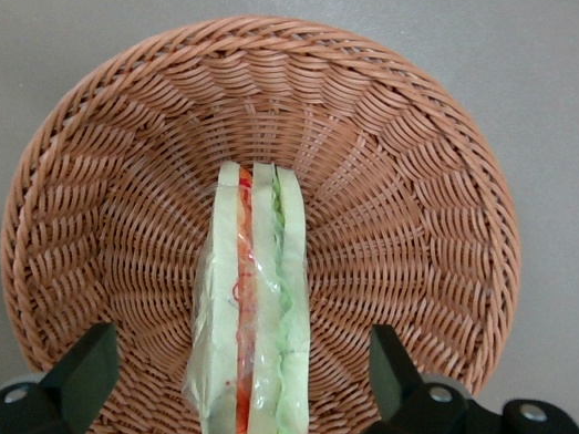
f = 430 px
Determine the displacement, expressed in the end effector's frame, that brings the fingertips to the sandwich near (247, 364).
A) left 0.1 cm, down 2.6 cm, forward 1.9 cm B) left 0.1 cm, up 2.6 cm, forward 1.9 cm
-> A) left 0.1 cm, down 2.6 cm, forward 1.9 cm
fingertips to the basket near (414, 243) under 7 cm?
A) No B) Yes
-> A) No
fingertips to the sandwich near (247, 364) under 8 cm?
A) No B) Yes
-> B) Yes
